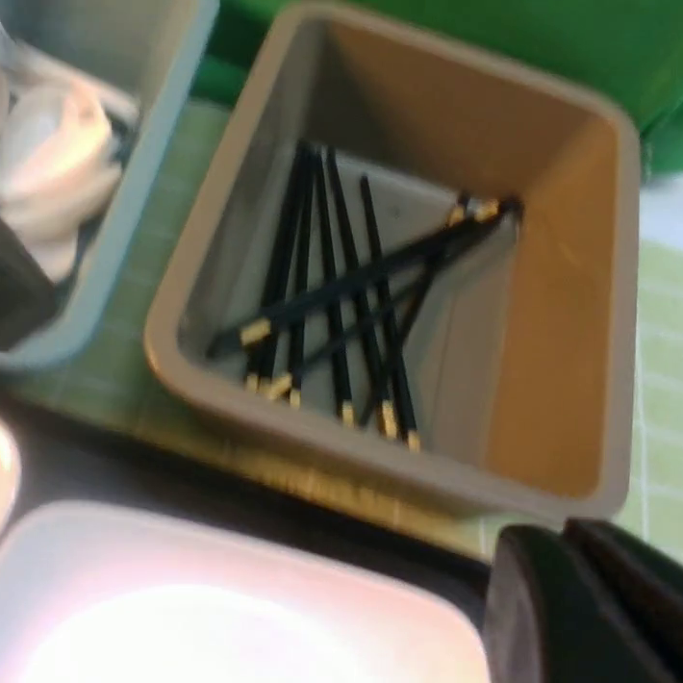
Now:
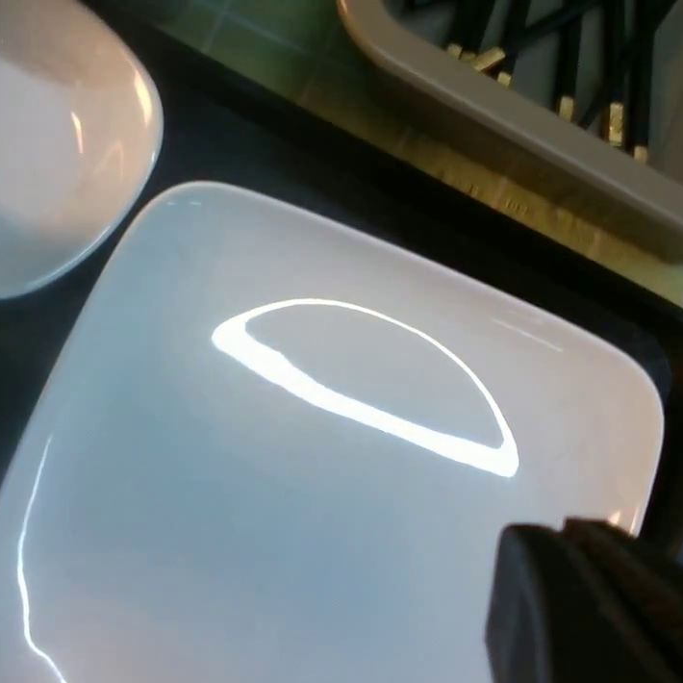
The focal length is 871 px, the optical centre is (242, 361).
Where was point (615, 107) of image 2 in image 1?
[385, 404]
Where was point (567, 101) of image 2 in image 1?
[347, 407]
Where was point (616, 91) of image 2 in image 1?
[383, 394]
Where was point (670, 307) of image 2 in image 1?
[465, 561]
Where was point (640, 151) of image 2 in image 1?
[412, 436]
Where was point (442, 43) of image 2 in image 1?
[241, 378]
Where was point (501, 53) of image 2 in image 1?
[288, 378]
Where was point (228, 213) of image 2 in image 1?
[85, 530]
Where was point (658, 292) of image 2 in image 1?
[454, 549]
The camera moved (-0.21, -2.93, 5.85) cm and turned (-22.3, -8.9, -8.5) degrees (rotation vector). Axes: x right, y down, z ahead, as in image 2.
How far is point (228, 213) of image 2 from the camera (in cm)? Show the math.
Match in image 1: (85, 530)
Lens distortion: small
With the camera's turn undone = (85, 530) rotated by (22.3, 8.9, 8.5) degrees = (225, 172)
Disparity in y = 172 - 213 = -41 px
Pixels from centre = 172 - 361 = -189 px
Depth = (focal length * move down - pixels from centre * move ahead) / disparity = (871 * (-2.93) - (-189) * 5.85) / (-41) = (-2552.03 - (-1105.65)) / (-41) = -1446.38 / (-41) = 35.3 cm
